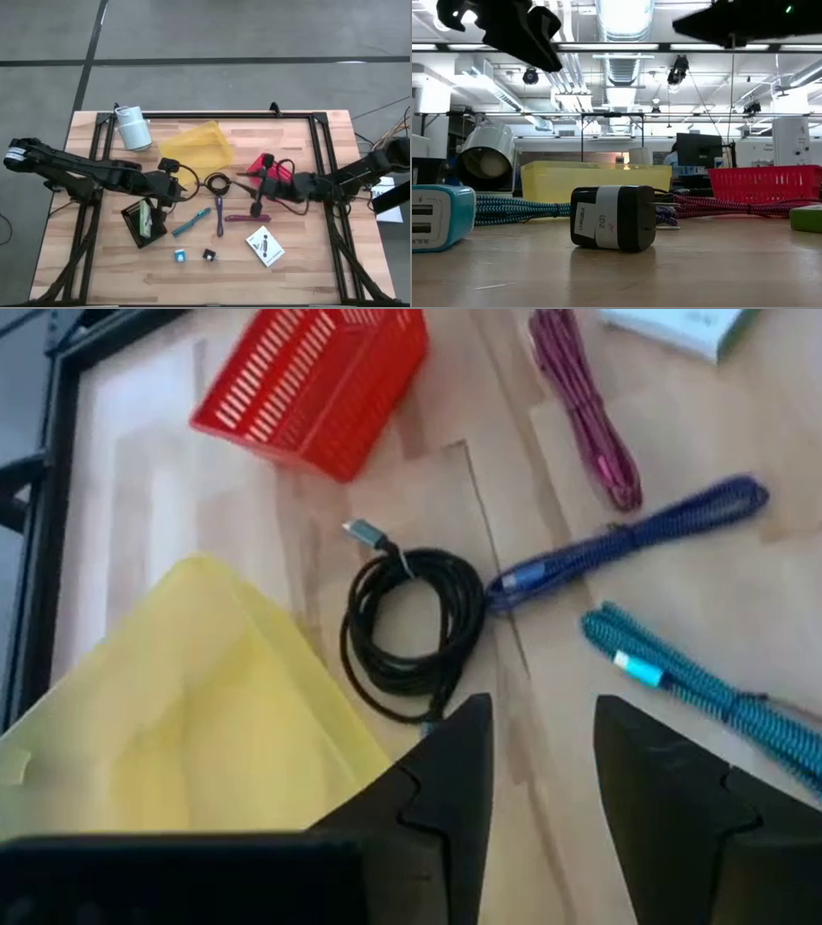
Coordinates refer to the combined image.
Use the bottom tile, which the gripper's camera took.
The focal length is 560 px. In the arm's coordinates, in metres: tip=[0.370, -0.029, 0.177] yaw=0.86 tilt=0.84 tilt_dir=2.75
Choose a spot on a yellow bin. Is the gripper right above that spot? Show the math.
Yellow bin: pixel (150, 721)
Going straight down, the gripper lands at: (641, 811)
Offset right in the image ≈ -0.313 m
Offset up in the image ≈ 0.069 m
Image right, in the arm's axes = (cos(yaw), sin(yaw)) = (cos(0.86), sin(0.86)) = (0.652, 0.758)
Image up, in the arm's axes = (-sin(yaw), cos(yaw)) = (-0.758, 0.652)
Move = offset right * image right + offset up * image up = -0.313 * (0.652, 0.758) + 0.069 * (-0.758, 0.652) = (-0.256, -0.192) m
Target = tip + move = (0.370, -0.029) + (-0.256, -0.192) = (0.114, -0.221) m
Distance to move = sqrt((-0.256)^2 + (-0.192)^2) = 0.320 m
Lined up (within 0.02 m)? 0.320 >= 0.02, so no
